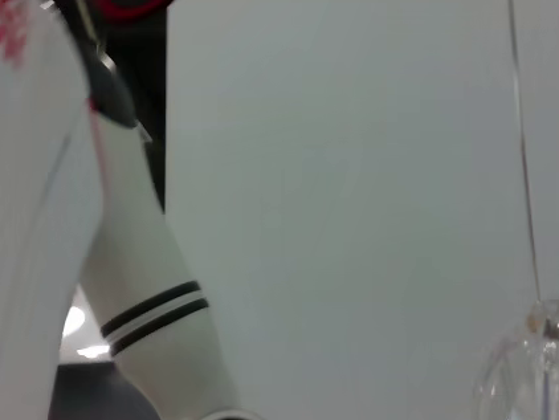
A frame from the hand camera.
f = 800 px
**Find out if the point at (443, 310) is farther than 40 cm from the camera**
Yes

**What's the range from the camera to the point at (269, 114)?**
The point at (269, 114) sits 89.5 cm from the camera.

**From the camera's point of view, is the point at (109, 314) or the point at (545, 109) farther away?**
Looking at the point at (545, 109) and the point at (109, 314), the one further back is the point at (545, 109).

**What's the spatial distance between the point at (428, 253) and the point at (443, 310)?**
Going straight from the point at (428, 253) to the point at (443, 310) covers 6.0 cm.

